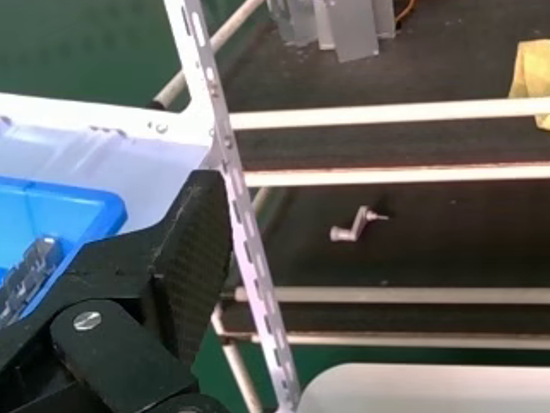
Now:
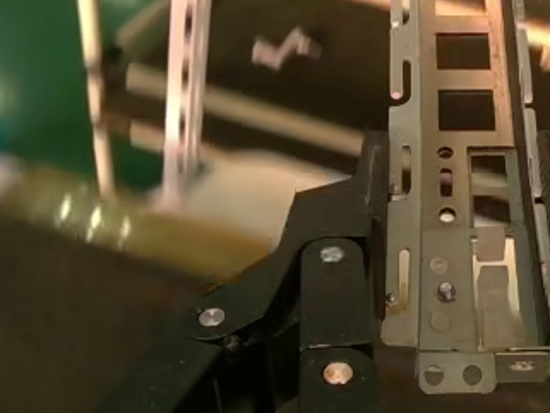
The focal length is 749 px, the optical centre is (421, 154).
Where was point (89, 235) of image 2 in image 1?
out of view
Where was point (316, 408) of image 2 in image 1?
on the gripper
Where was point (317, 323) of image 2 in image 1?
on the gripper
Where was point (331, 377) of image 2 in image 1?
on the gripper
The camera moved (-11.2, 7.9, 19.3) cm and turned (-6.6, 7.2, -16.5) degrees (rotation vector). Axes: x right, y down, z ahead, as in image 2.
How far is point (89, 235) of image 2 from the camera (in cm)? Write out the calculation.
In image 1: out of view, so can't triangulate
Estimated depth ≈ 47.4 cm
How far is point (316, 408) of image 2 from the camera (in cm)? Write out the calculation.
In image 1: it moves with the camera, so can't triangulate
Estimated depth ≈ 8.9 cm
